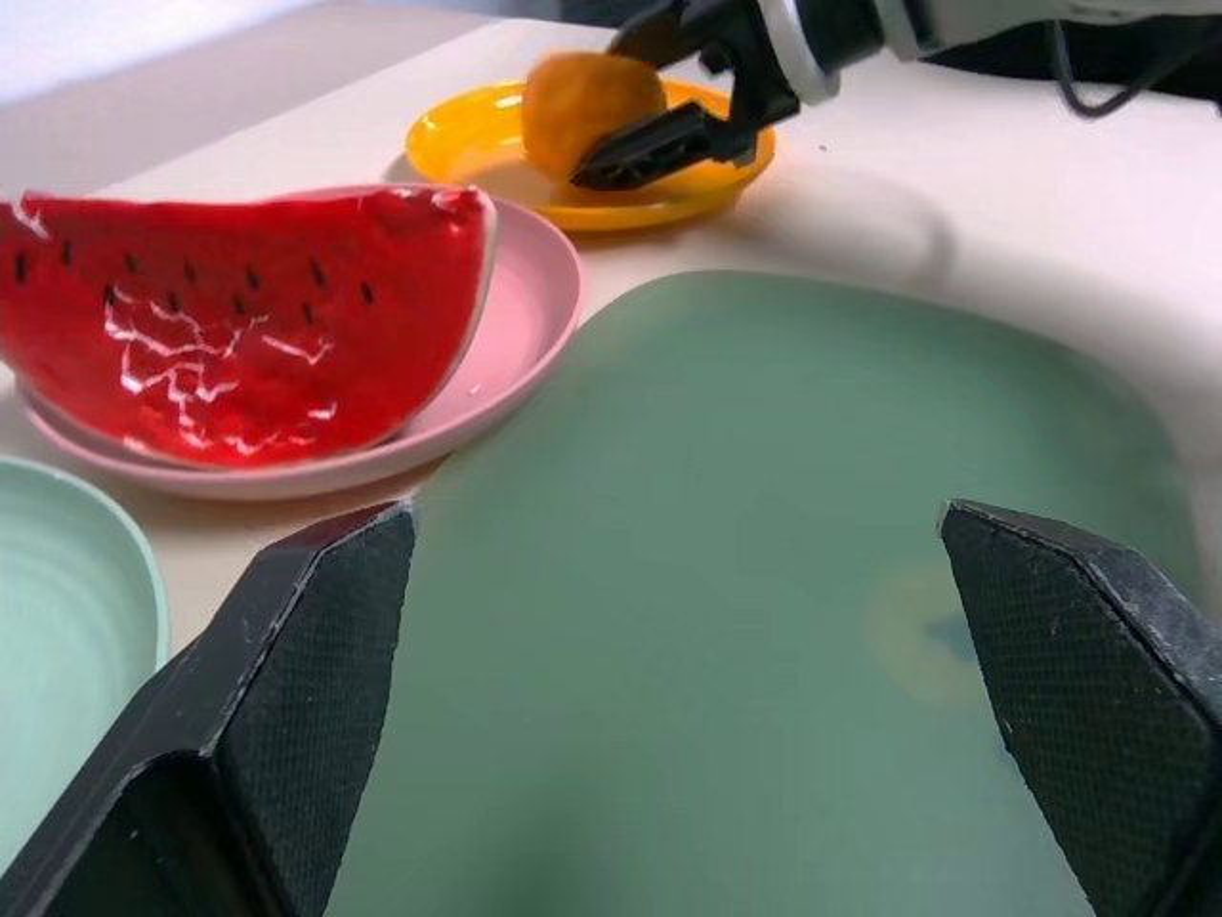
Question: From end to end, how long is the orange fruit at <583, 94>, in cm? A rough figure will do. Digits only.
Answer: 7

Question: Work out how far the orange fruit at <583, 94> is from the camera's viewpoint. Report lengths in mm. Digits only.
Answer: 349

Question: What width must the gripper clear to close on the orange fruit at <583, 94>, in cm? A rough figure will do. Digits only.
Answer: 5

